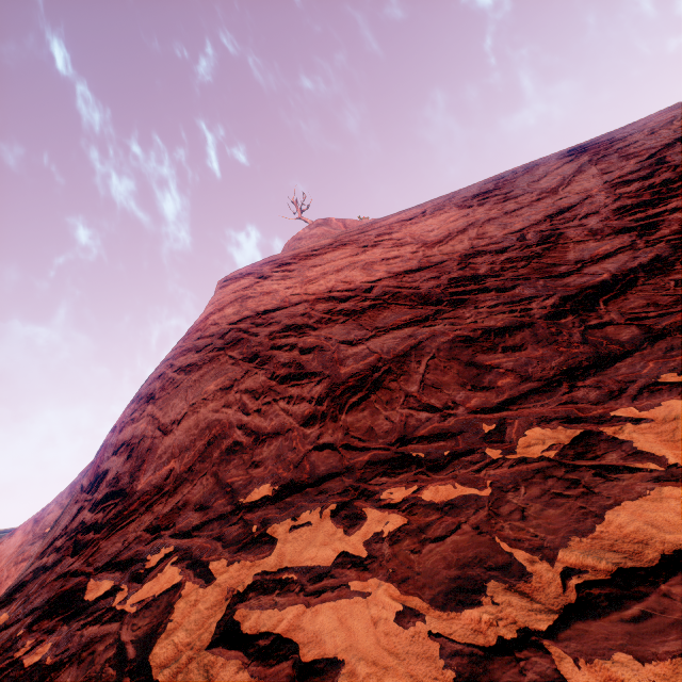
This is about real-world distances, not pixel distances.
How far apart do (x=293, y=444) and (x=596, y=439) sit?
267cm

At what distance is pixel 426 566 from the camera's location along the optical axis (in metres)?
1.70

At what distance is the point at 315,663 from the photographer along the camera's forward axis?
1.42 metres

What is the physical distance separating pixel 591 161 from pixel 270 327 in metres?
8.45

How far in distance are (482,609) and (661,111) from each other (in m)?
14.0

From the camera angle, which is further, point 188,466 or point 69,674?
point 188,466

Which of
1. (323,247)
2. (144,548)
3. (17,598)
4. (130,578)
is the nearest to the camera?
(130,578)

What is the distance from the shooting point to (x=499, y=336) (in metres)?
3.87

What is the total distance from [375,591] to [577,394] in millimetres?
2167

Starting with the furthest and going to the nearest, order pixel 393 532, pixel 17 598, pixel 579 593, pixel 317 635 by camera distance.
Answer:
pixel 17 598 > pixel 393 532 > pixel 317 635 > pixel 579 593

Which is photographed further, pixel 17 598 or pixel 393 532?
pixel 17 598

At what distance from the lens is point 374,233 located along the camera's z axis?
10328 mm

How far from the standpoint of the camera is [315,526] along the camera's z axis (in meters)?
2.43

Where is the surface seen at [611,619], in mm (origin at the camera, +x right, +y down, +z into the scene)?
(910, 938, 1148)

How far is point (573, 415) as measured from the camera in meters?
2.50

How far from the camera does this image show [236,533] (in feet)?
9.05

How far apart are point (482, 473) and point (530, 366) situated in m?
1.46

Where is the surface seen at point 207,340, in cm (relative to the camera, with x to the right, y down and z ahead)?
(-277, -1, 707)

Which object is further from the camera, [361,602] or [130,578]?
[130,578]

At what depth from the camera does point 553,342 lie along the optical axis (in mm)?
3436

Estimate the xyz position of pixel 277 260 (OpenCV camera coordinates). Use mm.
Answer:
(-2069, -2625, 11125)

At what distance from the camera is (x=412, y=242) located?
8477 millimetres

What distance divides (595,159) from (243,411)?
9646 mm
